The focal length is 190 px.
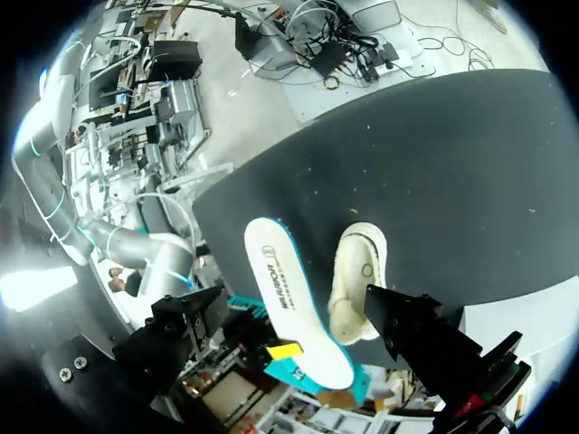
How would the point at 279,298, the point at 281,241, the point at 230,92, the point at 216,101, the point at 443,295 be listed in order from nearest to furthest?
the point at 281,241, the point at 279,298, the point at 443,295, the point at 230,92, the point at 216,101

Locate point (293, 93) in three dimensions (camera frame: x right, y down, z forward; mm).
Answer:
(-6, -736, 918)

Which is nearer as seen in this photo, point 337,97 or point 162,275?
point 162,275

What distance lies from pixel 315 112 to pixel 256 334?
3.345 feet

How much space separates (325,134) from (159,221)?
1.430m

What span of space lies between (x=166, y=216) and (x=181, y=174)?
1.491 meters

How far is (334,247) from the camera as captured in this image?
0.358 m

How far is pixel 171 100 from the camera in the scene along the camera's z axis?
1.280 meters

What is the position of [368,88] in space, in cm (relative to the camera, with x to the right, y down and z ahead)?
(35.0, -63.3, 69.2)

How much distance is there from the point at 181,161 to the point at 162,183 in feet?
3.943

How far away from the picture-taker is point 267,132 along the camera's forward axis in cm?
121.3

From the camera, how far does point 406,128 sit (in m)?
0.205

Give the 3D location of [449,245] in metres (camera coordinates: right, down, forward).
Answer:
(0.241, 0.037, 0.225)

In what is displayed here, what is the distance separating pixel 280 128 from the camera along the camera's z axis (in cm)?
114.2

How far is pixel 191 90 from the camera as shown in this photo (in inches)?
54.88

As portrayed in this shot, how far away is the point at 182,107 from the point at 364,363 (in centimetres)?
219.6

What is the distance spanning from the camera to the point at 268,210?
16.67 inches

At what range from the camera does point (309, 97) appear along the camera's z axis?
0.878 metres

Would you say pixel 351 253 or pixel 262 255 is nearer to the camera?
pixel 262 255

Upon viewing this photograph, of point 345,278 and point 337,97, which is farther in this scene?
point 337,97

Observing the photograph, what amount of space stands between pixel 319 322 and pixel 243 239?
41.0 centimetres

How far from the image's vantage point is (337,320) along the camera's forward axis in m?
0.281

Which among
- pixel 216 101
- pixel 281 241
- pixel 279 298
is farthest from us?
pixel 216 101
